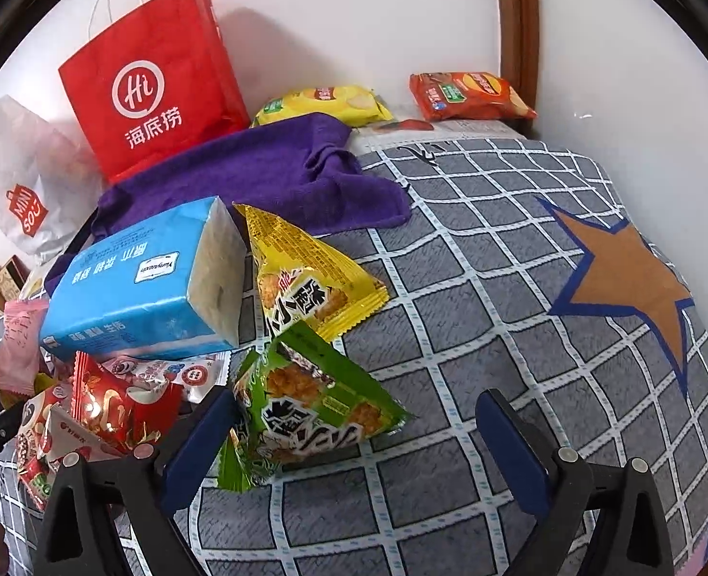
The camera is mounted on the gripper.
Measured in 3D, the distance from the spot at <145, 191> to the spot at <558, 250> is 48.3 centimeters.
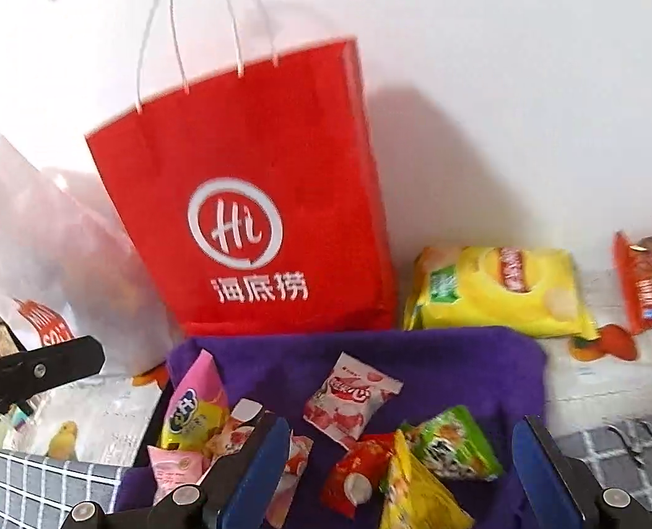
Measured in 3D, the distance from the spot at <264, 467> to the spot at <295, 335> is 27.2 centimeters.
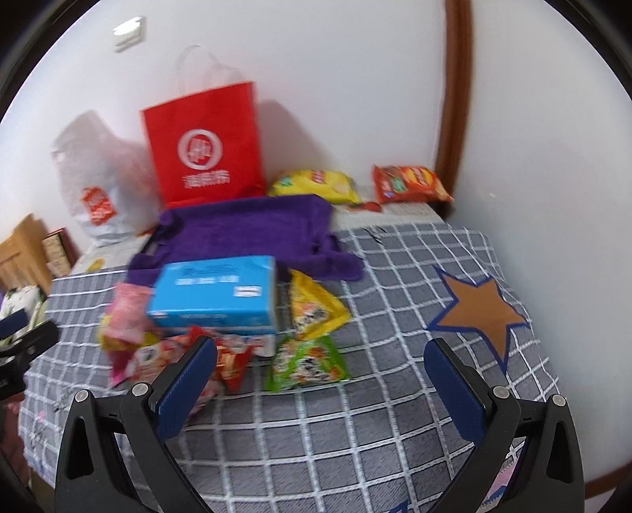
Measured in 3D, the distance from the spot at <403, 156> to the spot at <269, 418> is 64.0 centimeters.
